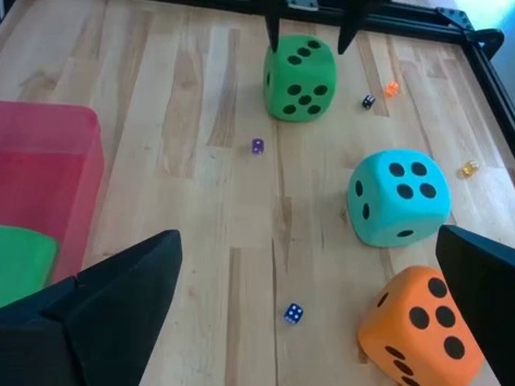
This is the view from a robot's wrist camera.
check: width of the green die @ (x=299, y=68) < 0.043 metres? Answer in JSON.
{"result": false}
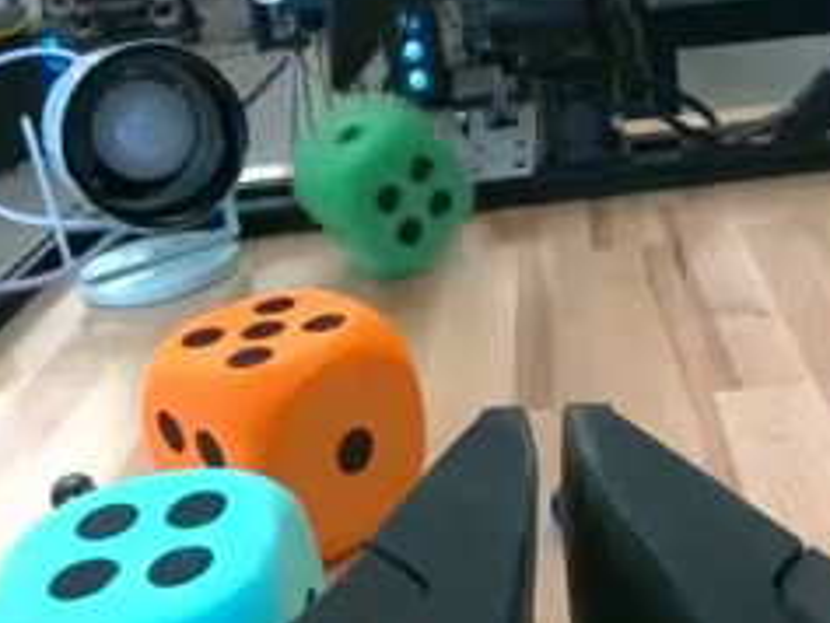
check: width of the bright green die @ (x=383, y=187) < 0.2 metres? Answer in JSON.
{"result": true}
